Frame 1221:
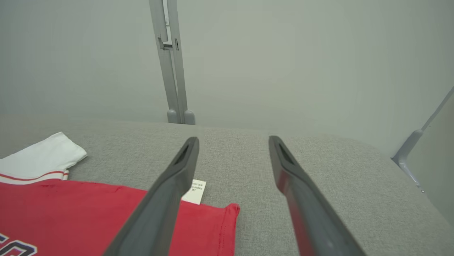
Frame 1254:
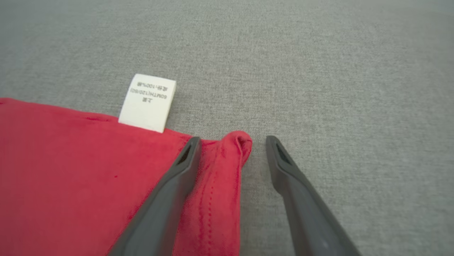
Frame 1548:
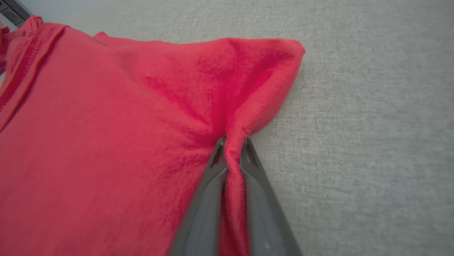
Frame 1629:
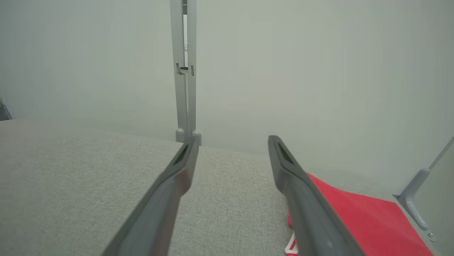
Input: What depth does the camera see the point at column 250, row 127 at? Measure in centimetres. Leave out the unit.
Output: 68.3
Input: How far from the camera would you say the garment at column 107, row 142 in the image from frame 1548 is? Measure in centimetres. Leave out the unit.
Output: 9.9
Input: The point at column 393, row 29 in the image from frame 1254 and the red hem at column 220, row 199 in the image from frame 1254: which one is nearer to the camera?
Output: red hem at column 220, row 199 in the image from frame 1254
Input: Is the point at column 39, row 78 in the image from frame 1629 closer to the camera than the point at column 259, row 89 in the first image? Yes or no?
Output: No.
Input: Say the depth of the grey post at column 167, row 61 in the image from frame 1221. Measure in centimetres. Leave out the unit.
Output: 60.3
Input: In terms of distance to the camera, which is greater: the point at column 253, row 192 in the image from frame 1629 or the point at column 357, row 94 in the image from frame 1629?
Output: point at column 357, row 94 in the image from frame 1629
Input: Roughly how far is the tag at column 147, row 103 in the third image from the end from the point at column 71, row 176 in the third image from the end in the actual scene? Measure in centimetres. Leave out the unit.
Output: 5.6
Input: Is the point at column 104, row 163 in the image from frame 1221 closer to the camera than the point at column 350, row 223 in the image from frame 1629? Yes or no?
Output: No.
